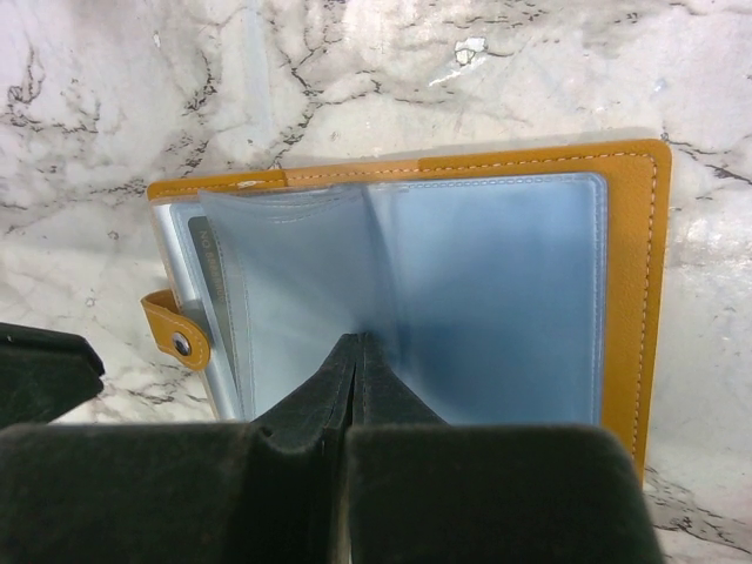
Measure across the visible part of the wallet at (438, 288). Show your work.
Physical size ≈ 15.2 cm
Edge pixels: (167, 268), (658, 305)
Apparent size = sqrt((658 - 167)^2 + (305 - 268)^2) = 492 px
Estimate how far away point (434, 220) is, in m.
0.128
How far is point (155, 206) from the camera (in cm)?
16.0
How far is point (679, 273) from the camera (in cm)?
11.3
